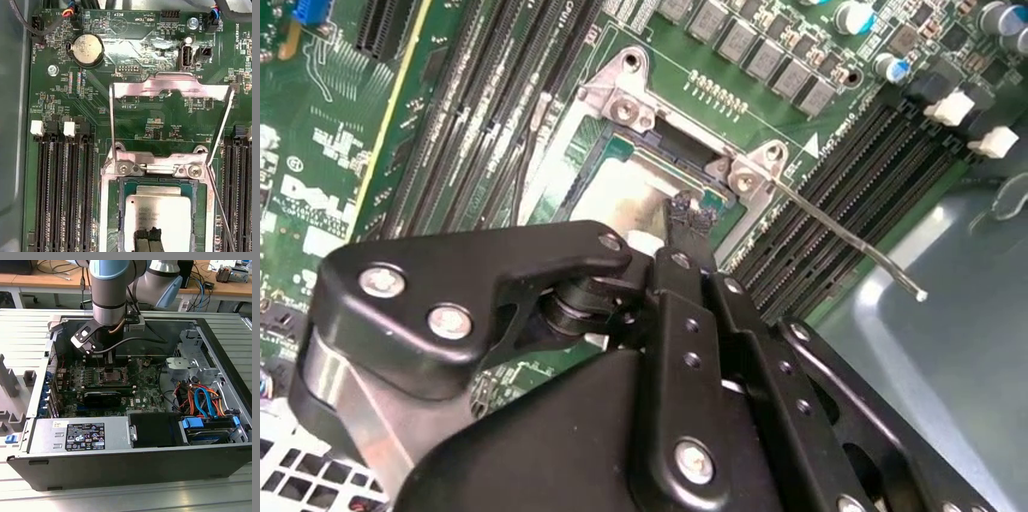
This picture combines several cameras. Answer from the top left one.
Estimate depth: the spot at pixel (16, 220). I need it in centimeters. Roughly 17.0 centimeters from the viewpoint.
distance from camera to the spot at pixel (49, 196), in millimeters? The camera is 173 millimeters from the spot at pixel (49, 196).
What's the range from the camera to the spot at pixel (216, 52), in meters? About 0.177 meters from the camera.
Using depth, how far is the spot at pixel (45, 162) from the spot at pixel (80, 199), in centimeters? Looks like 3.5 centimeters.
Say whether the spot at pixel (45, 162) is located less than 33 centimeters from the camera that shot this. yep
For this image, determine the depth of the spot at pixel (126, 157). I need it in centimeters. It's 17.0 centimeters away.
